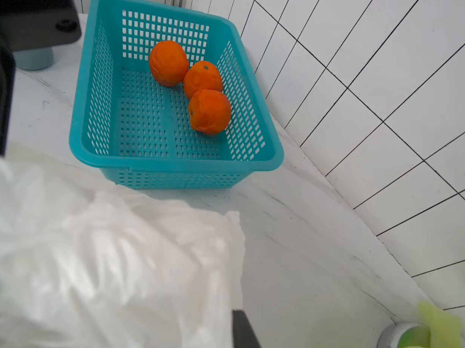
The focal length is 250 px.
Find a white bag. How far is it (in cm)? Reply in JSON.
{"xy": [16, 270], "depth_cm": 4.8}
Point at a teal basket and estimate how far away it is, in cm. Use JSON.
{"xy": [133, 137], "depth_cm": 42.6}
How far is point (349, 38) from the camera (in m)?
0.398
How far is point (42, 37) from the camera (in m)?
0.092
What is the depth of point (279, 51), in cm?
50.9
